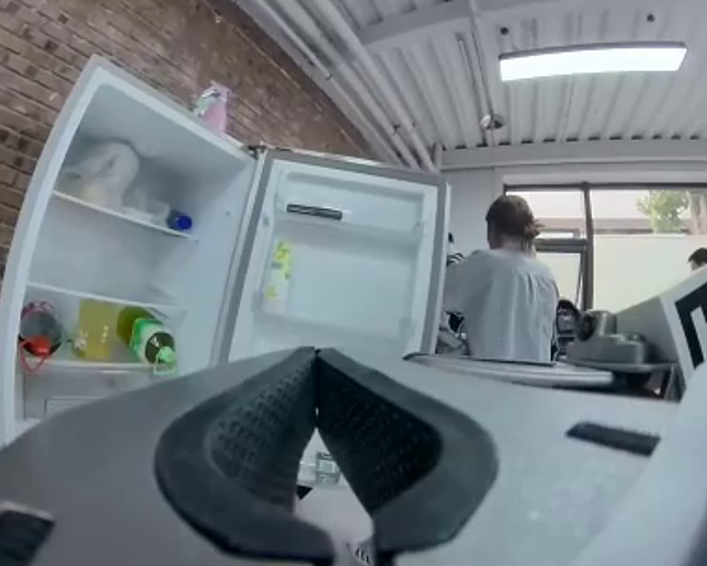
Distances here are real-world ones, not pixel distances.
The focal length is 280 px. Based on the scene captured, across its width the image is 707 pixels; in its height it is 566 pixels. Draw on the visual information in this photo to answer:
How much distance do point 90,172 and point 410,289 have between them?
0.886 m

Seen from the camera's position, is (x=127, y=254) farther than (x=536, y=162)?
No

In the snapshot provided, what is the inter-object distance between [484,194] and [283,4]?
2.619 metres

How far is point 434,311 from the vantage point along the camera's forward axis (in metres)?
0.662

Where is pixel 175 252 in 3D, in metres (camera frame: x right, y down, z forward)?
(-0.577, -0.079, 0.810)

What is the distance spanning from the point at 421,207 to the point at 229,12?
1.461m

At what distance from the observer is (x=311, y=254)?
628 mm

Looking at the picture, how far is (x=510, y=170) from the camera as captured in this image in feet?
8.914

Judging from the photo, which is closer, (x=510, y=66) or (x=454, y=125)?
(x=510, y=66)

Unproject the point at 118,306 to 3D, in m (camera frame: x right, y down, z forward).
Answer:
(-0.593, 0.091, 0.590)

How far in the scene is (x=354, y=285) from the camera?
641 mm

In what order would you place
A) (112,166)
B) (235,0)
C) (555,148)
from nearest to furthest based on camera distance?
1. (112,166)
2. (235,0)
3. (555,148)

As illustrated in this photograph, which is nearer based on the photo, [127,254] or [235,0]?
[127,254]

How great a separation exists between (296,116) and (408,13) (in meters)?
1.006

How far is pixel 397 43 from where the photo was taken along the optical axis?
1393 millimetres

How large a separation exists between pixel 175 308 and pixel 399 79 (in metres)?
2.230

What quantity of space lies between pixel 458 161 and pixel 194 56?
2762 mm

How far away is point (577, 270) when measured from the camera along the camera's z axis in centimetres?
262.8

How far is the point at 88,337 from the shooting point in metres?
0.534

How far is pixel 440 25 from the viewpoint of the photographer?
1209 millimetres

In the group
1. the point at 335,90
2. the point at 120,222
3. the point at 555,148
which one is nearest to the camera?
the point at 120,222

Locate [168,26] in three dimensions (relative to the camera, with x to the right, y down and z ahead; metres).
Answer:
(-0.779, -1.051, 0.711)

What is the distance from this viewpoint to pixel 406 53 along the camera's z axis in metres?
1.603
